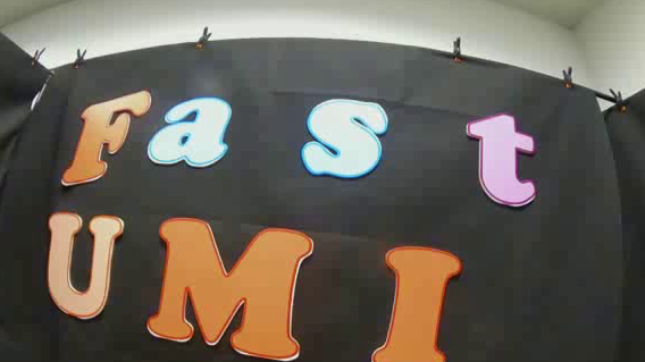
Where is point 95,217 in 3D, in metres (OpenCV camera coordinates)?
(-0.597, 0.070, 0.829)

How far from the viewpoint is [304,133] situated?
880mm

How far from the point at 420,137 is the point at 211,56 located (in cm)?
66.0

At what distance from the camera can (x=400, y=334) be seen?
680 millimetres

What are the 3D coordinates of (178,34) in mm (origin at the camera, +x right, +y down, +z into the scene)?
(-514, -641, 1170)

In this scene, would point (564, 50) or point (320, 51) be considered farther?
point (564, 50)

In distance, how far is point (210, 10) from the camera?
122.7 centimetres

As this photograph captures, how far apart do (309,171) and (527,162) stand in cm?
54.8

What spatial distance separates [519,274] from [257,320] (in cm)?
60.2

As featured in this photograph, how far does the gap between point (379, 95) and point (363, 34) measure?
0.42m

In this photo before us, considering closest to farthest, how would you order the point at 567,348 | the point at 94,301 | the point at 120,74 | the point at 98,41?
1. the point at 567,348
2. the point at 94,301
3. the point at 120,74
4. the point at 98,41

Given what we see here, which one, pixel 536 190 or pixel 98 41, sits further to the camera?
pixel 98 41

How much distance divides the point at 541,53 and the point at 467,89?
629 mm

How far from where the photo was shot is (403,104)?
2.984 ft

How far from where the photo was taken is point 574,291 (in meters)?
0.69

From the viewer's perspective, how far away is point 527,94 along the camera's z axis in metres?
0.93

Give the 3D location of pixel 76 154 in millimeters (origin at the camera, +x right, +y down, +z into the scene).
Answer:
(-722, -139, 911)

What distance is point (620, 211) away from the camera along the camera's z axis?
0.77 metres

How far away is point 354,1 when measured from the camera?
4.118ft

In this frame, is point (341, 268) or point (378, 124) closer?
point (341, 268)

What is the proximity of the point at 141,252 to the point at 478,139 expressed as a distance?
879 mm

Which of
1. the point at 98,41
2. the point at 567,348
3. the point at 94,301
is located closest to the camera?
the point at 567,348

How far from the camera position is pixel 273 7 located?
4.045 feet
